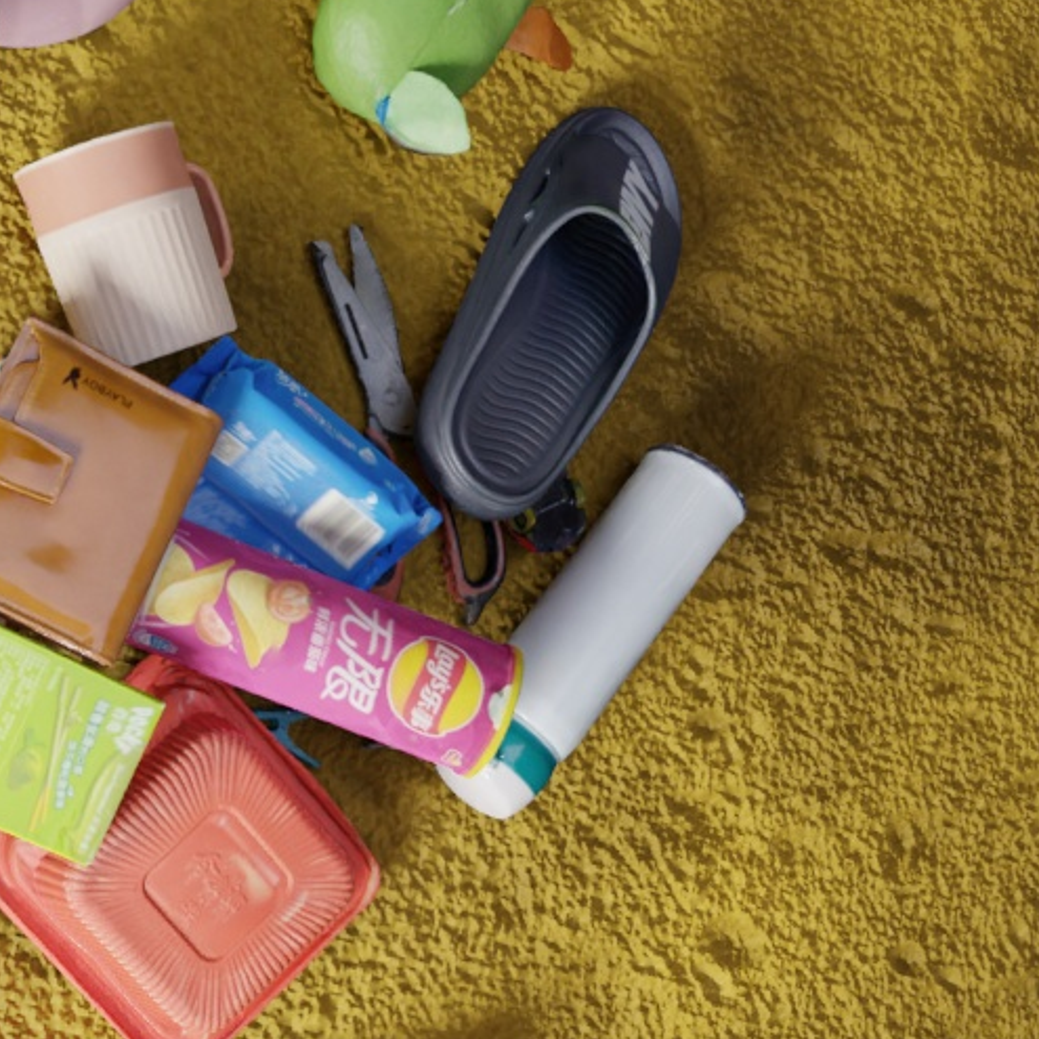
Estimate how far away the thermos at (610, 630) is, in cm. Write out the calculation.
Edges: (709, 465), (462, 801)
Real size across the view ~ 23.0 cm
Apparent size = sqrt((709 - 462)**2 + (801 - 465)**2) = 417 px
Focal length ~ 1930 px
Depth = focal length * real size / apparent size = 1930 * 23.0 / 417 = 106.5 cm
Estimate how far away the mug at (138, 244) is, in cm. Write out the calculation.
Edges: (98, 137), (174, 354)
Real size across the view ~ 11.4 cm
Apparent size = sqrt((174 - 98)**2 + (354 - 137)**2) = 230 px
Depth = focal length * real size / apparent size = 1930 * 11.4 / 230 = 95.7 cm
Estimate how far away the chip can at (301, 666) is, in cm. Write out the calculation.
Edges: (153, 581), (512, 721)
Real size across the view ~ 19.1 cm
Apparent size = sqrt((512 - 153)**2 + (721 - 581)**2) = 385 px
Depth = focal length * real size / apparent size = 1930 * 19.1 / 385 = 95.7 cm
